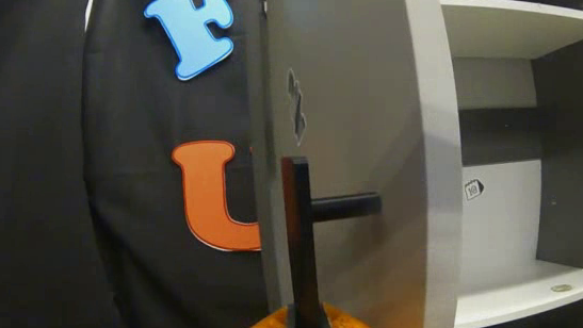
depth from camera for the surface at (498, 242)
Measure in inches. Reply in plain English. Along the camera's viewing axis, the surface at (498, 242) is 21.3 inches out.
How far back from the lens is the surface at (426, 97)? Measure in inches. Reply in plain English. From the viewpoint of this photo, the surface at (426, 97) is 4.3 inches away.
I'm trying to figure out if the surface at (260, 71) or the surface at (160, 94) is closer to the camera. Which? Reply in plain English. Of the surface at (260, 71) and the surface at (160, 94), the lower depth value goes to the surface at (260, 71).
From the camera's point of view, which is nearer: the surface at (285, 16) or the surface at (385, 3)? Reply in plain English. From the camera's viewpoint, the closer of the surface at (285, 16) and the surface at (385, 3) is the surface at (385, 3).
Can you tell how far the surface at (366, 5) is from the camera? Measure in inches. Reply in plain English. The distance between the lens and the surface at (366, 5) is 5.3 inches.
